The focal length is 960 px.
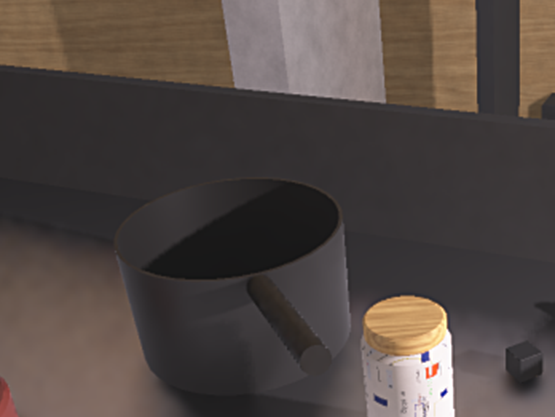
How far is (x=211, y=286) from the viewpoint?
78.4cm

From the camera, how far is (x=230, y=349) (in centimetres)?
81.1

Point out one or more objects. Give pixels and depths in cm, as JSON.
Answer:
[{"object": "cube", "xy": [523, 361], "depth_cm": 78.5}]

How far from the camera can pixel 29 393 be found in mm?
876

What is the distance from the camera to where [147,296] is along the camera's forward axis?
81.9cm

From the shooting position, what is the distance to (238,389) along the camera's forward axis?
83.0cm

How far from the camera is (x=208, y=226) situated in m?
0.97

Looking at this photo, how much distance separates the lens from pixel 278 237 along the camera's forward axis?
0.97 metres

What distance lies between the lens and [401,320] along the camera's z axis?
683 mm
